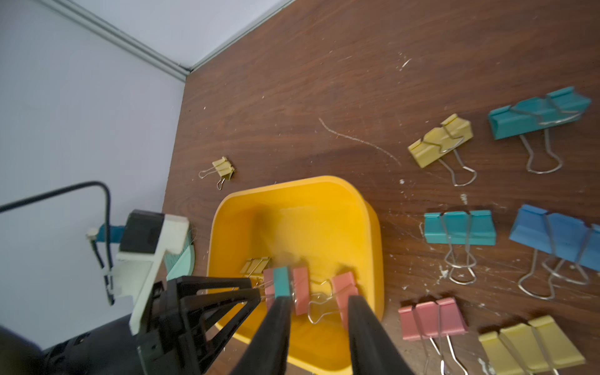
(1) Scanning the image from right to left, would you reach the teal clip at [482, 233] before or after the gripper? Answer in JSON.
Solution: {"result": "before"}
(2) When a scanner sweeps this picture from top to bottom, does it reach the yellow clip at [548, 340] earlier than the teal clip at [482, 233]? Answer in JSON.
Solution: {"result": "no"}
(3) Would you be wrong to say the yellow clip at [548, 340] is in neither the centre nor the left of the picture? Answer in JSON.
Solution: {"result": "no"}
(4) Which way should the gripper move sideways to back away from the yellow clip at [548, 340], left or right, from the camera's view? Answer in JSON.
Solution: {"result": "left"}
